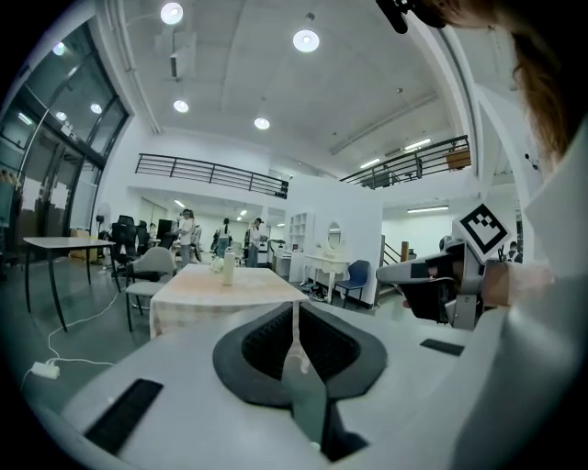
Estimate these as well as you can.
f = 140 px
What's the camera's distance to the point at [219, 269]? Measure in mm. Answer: 906 mm
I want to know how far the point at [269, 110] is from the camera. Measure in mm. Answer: 4240 mm
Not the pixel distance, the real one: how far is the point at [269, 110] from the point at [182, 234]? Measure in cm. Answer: 528.0 cm
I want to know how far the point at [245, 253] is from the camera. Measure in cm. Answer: 404.3 cm
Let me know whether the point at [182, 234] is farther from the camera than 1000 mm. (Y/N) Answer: Y
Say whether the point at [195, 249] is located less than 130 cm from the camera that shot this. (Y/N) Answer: N
